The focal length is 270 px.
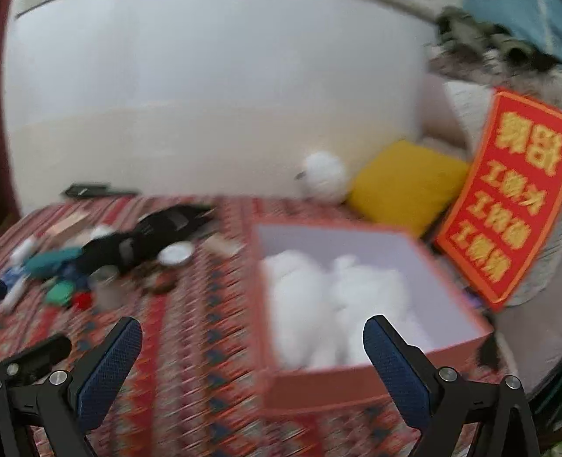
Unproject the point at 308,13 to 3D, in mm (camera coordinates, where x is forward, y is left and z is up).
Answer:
(721, -118, 750)

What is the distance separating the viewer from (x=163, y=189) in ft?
3.054

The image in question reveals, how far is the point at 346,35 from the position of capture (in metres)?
0.780

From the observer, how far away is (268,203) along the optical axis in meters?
0.933

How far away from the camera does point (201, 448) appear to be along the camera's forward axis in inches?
9.97

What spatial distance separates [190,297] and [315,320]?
26.3 cm

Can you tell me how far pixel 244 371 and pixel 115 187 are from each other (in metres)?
0.859

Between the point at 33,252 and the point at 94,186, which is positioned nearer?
the point at 33,252

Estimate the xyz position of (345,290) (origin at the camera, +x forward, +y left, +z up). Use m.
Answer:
(0.461, -0.115, -0.108)

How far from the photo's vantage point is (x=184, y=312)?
458 millimetres

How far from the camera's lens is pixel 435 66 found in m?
0.829

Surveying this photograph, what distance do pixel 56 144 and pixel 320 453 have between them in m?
1.219

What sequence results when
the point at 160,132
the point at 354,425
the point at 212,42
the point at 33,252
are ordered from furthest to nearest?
1. the point at 160,132
2. the point at 212,42
3. the point at 33,252
4. the point at 354,425

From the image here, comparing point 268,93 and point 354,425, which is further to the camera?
point 268,93

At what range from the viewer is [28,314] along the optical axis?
0.348 meters

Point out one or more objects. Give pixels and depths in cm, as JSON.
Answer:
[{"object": "salmon-pink cardboard box", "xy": [351, 387], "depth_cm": 28.6}, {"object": "scattered clutter", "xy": [98, 265], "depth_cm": 46.2}]

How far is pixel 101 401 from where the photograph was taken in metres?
0.058

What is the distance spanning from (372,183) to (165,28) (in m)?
0.917
